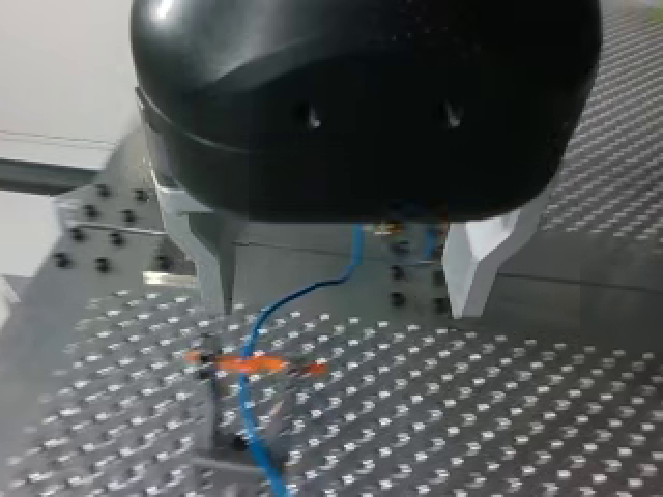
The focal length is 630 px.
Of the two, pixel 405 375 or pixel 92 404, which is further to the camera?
pixel 405 375

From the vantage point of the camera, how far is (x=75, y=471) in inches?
12.52

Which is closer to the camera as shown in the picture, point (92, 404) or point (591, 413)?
point (92, 404)

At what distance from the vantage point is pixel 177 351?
0.39 m

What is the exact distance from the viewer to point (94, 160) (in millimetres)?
1792

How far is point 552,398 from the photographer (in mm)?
396

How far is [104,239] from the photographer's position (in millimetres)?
466

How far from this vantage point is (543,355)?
1.401ft

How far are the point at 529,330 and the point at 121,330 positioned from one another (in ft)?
0.90

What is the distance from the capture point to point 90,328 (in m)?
0.40

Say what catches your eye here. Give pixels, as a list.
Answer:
- cable (307,290)

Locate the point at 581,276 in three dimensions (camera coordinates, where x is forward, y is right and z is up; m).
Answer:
(0.495, 0.191, -0.022)

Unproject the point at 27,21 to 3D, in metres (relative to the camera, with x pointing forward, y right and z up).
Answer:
(1.604, -0.780, 0.583)

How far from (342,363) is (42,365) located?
7.19 inches

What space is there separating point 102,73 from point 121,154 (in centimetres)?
127.2

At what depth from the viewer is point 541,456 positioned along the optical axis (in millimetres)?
362

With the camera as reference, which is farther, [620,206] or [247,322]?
[620,206]

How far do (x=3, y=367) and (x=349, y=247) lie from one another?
255 mm
